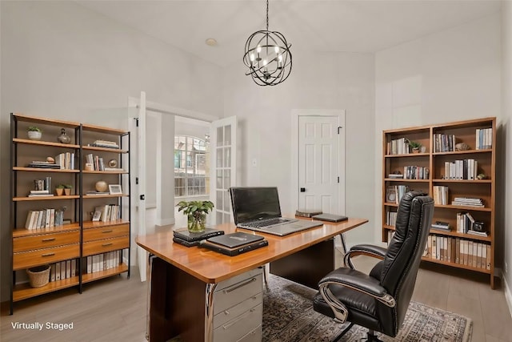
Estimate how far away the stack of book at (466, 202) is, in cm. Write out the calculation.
Opposite edges: (451, 202), (484, 204)
Real size ≈ 38.9 cm
Size in the image = √((484 − 451)² + (204 − 202)²) = 33 px
Focal length ≈ 250 px
Depth = focal length × real size ÷ size in the image = 250 × 38.9 ÷ 33 = 294.7 cm
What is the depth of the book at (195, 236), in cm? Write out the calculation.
Opposite edges: (173, 235), (224, 233)
Real size ≈ 34.4 cm
Size in the image = √((224 − 173)² + (235 − 233)²) = 51 px
Depth = focal length × real size ÷ size in the image = 250 × 34.4 ÷ 51 = 168.6 cm
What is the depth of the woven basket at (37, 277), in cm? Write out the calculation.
Opposite edges: (26, 271), (50, 271)
Real size ≈ 23.0 cm
Size in the image = 50 − 26 = 24 px
Depth = focal length × real size ÷ size in the image = 250 × 23.0 ÷ 24 = 239.6 cm
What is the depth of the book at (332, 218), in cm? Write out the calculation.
Opposite edges: (313, 215), (347, 220)
Real size ≈ 32.9 cm
Size in the image = √((347 − 313)² + (220 − 215)²) = 34 px
Depth = focal length × real size ÷ size in the image = 250 × 32.9 ÷ 34 = 241.9 cm
